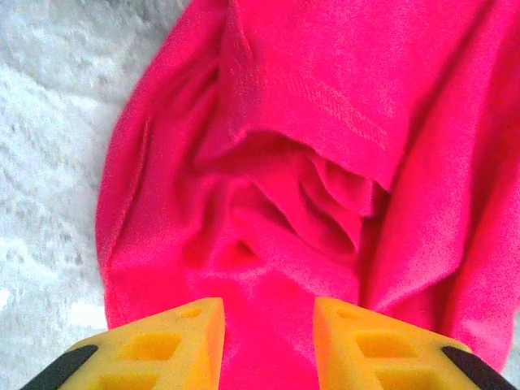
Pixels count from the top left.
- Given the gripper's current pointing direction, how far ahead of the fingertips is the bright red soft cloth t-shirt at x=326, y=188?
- 2.0 inches from the fingertips.
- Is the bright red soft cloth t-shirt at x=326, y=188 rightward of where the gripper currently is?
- yes
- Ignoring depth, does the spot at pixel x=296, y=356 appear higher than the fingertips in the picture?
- No.
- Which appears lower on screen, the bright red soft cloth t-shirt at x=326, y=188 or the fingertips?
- The fingertips are lower in the camera image.
